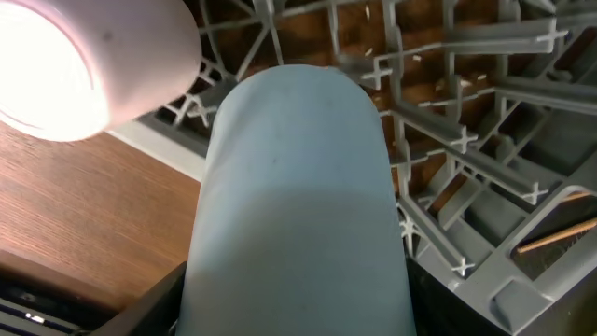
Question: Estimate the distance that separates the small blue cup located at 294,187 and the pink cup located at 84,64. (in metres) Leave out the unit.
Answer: 0.088

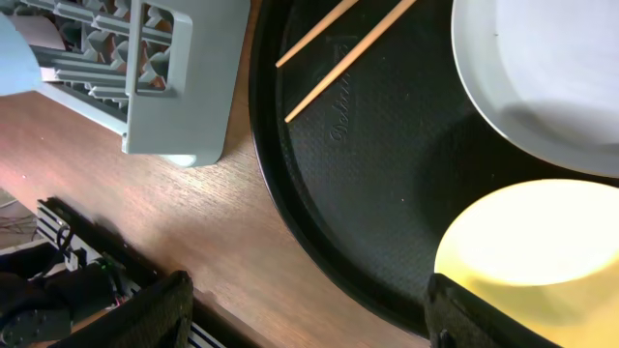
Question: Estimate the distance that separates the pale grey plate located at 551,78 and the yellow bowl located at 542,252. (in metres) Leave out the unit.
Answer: 0.111

